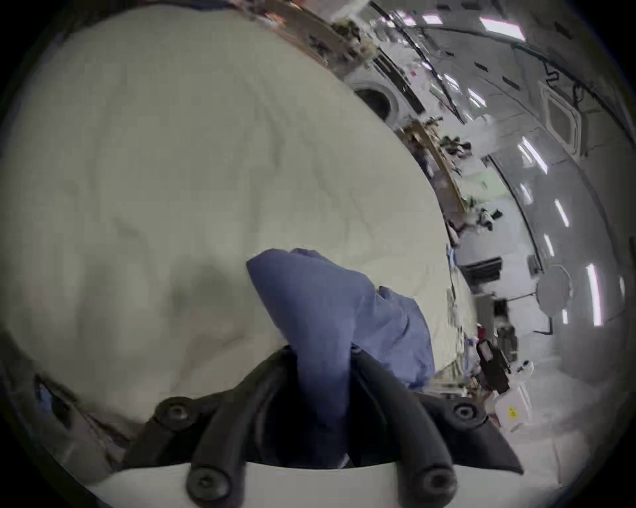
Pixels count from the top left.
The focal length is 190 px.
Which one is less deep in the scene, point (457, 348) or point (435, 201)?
Measured from the camera, the closer of point (457, 348) and point (435, 201) is point (457, 348).
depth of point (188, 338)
The estimated depth of point (188, 338) from the camera is 10.6 cm.
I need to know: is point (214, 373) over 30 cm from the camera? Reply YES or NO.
NO
